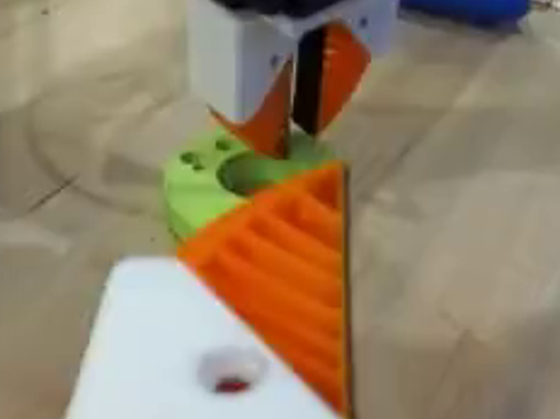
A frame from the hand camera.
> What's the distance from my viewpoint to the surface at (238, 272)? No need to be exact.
16 cm
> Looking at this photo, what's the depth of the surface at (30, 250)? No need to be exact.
41 cm
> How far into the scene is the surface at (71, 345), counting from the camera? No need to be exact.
37 cm
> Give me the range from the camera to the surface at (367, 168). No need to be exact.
46 cm
